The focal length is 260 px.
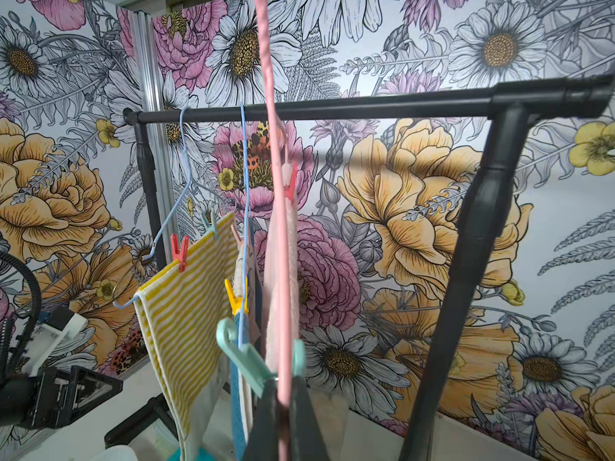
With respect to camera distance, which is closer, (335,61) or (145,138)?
(145,138)

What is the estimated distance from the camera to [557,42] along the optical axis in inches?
16.00

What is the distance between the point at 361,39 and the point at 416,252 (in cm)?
39.3

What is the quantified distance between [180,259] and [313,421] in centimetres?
33.7

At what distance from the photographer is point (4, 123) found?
1.536ft

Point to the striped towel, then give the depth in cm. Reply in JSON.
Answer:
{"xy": [184, 319], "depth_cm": 34.9}

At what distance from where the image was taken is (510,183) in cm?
21.2

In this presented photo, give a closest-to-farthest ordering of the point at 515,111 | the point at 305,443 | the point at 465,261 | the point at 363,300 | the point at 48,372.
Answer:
the point at 305,443 < the point at 515,111 < the point at 465,261 < the point at 48,372 < the point at 363,300

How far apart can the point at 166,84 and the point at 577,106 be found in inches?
33.04

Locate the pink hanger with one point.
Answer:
(267,91)

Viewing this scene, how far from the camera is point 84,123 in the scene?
1.927ft

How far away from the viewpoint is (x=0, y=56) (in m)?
0.45

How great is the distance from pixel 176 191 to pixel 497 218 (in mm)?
840

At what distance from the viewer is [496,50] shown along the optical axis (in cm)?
43.3

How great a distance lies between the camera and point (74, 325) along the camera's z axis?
34.8cm

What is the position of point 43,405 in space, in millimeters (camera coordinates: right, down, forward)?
(-332, 205, 284)

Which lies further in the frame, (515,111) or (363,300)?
(363,300)

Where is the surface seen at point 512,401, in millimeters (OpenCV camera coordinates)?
(402, 316, 542)

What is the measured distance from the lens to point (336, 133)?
1.857ft
